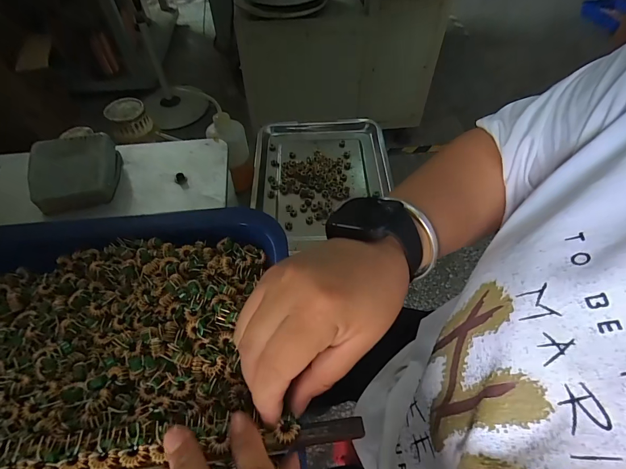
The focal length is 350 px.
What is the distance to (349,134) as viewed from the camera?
2.791 ft

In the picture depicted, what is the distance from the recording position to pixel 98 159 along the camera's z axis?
371 mm

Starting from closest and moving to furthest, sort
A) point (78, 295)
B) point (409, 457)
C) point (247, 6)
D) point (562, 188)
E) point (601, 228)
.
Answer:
point (601, 228) < point (562, 188) < point (409, 457) < point (78, 295) < point (247, 6)

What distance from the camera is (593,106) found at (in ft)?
0.67

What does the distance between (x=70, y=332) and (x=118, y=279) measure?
0.05m

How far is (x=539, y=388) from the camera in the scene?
157 millimetres

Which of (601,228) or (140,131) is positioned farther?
(140,131)

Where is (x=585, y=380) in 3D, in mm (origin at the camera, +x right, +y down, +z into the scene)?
(114, 61, 147)

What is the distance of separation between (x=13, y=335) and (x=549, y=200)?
38.2cm

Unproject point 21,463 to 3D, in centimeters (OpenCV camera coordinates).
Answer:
(-15.2, 11.9, 18.2)

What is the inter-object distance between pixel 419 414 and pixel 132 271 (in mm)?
245

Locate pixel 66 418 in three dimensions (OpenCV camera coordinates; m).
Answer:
(-0.155, 0.115, 0.219)

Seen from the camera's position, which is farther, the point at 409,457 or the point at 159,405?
the point at 409,457

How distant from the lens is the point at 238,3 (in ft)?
4.16

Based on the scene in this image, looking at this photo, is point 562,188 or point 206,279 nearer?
point 562,188

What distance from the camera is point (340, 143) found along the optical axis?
82.7 cm

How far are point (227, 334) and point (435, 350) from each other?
143 millimetres

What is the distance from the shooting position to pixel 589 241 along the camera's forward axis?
164 millimetres

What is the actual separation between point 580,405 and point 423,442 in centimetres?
12.2

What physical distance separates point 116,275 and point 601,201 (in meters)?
0.33

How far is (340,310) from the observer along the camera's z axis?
172 mm

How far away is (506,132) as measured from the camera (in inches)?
11.00

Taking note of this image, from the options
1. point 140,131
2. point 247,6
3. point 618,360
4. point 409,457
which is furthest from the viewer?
point 247,6
